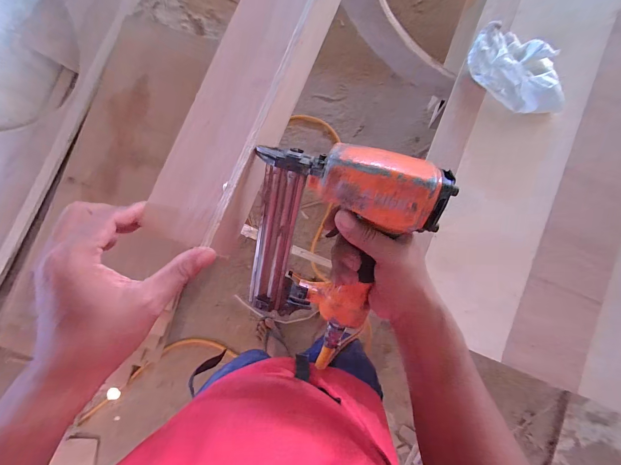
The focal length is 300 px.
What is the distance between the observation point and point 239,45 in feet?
0.941

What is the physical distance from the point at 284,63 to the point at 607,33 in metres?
0.599

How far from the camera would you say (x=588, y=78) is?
509 millimetres

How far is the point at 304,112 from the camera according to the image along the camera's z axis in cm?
154.0

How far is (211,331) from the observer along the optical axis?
4.673 ft

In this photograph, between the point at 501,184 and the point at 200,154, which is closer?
the point at 200,154

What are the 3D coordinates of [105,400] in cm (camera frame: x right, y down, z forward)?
(-91.7, 75.4, 134.5)

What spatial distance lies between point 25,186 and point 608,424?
2582mm

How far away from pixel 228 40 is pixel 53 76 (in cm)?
181.3

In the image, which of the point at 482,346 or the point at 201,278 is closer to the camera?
the point at 482,346

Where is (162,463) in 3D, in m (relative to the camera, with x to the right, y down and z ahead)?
(-0.107, 0.166, 0.216)

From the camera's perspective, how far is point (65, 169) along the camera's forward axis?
138.3cm

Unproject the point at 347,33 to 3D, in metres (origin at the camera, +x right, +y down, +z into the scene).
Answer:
(0.168, -0.914, 1.378)

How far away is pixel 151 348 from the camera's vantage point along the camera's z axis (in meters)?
1.290

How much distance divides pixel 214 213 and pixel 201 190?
0.026 metres

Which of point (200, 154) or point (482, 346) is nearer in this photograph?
point (200, 154)

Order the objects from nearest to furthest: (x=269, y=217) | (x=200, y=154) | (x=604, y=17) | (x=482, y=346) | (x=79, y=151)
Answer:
1. (x=200, y=154)
2. (x=269, y=217)
3. (x=482, y=346)
4. (x=604, y=17)
5. (x=79, y=151)

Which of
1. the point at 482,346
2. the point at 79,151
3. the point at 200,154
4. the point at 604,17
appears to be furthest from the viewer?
the point at 79,151

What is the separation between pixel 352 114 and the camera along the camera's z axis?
4.928 ft

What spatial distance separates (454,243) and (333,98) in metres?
1.239

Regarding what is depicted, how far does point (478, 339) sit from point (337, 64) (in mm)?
1385

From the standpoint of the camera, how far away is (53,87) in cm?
152.0

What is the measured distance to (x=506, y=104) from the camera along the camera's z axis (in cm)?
50.4
